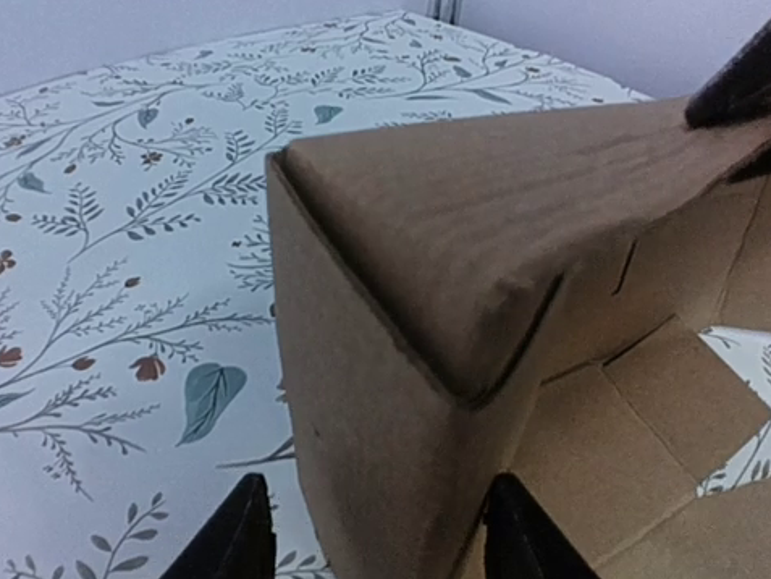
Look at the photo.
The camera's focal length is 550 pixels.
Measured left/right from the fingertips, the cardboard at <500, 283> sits 1.1 cm right.
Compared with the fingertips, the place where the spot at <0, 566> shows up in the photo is lower.
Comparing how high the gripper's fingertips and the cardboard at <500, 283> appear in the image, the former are lower.
